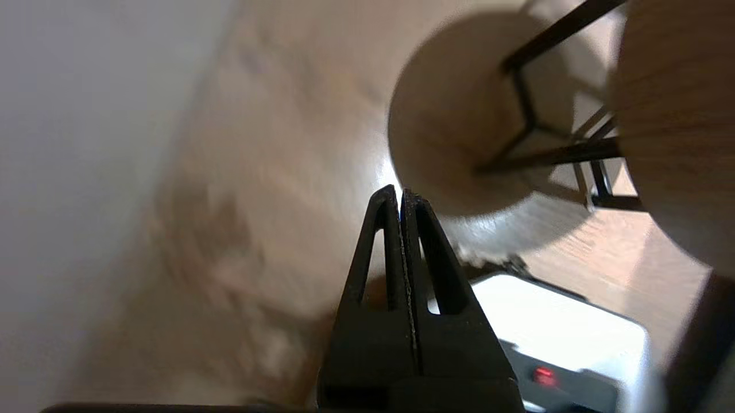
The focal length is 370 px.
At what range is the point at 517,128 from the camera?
887mm

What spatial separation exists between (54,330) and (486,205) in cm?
95.4

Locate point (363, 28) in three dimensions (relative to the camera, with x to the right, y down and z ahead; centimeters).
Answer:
(-0.8, -39.9, 81.8)

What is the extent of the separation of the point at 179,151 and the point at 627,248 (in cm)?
107.8

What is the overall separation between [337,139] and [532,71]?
1.609ft

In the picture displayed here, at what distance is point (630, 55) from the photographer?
1.020ft

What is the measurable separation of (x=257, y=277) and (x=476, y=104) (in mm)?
627

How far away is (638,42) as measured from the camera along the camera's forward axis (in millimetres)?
303

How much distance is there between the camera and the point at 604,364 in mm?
565

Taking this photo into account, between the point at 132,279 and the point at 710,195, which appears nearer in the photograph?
the point at 710,195

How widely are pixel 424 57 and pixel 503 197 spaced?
0.376m

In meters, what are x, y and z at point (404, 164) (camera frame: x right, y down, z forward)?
(0.085, -0.107, 0.848)

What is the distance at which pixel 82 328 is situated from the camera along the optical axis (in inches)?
30.37

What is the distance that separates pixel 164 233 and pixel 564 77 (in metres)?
0.970

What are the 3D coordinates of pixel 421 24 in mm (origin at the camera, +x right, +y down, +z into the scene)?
(122, -420, 839)

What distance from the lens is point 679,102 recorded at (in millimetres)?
277

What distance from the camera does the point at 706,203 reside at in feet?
0.974

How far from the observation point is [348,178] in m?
0.811

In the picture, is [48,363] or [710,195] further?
[48,363]

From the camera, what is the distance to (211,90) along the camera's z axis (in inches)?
31.13
